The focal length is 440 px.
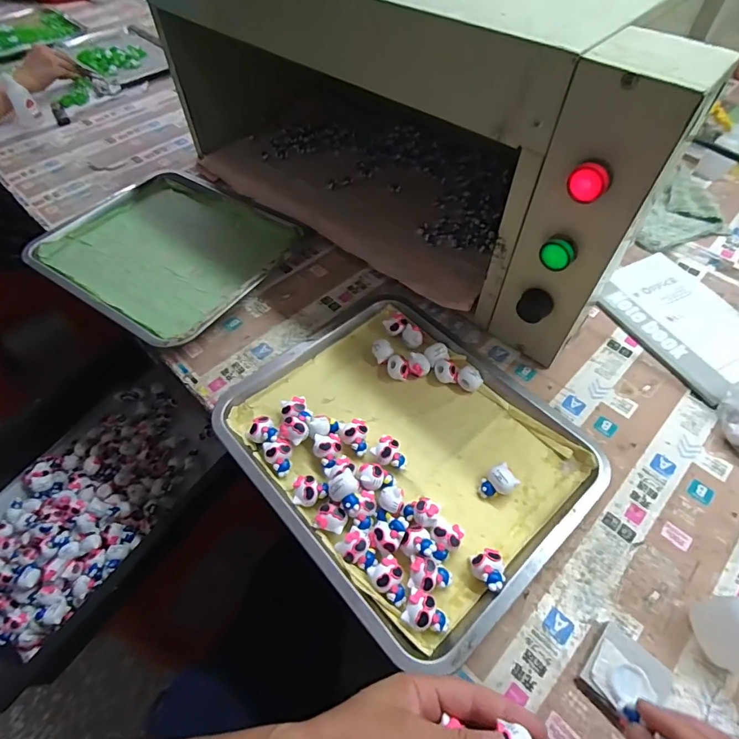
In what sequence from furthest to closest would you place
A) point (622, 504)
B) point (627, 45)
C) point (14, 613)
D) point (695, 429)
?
point (14, 613) > point (695, 429) > point (622, 504) > point (627, 45)

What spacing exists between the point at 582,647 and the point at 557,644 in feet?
0.062

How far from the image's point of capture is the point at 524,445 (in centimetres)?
42.4

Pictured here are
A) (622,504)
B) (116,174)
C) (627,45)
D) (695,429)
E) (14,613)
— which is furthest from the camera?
(116,174)

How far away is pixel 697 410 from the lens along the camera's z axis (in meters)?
0.454

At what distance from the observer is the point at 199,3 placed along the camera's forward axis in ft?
1.707

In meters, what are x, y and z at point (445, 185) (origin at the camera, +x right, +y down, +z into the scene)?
(0.113, -0.275, 0.653)

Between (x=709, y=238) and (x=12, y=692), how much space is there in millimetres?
983

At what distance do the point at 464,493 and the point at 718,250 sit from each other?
513 mm

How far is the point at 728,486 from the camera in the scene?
16.11 inches

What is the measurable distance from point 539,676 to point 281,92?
2.752 ft

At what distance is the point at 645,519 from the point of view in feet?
1.277

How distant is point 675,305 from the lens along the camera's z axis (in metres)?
0.529

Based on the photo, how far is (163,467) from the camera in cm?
64.5

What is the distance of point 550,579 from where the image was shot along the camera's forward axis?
358 mm

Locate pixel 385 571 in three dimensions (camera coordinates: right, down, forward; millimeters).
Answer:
(12, 156, 338)

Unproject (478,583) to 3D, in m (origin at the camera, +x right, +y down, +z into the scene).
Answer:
(0.088, 0.172, 0.352)

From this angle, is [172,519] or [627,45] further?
[172,519]

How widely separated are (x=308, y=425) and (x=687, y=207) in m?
0.614

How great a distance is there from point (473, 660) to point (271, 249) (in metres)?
0.496

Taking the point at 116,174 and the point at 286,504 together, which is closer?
the point at 286,504

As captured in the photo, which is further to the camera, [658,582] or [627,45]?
[658,582]

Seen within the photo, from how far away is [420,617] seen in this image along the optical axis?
0.320m
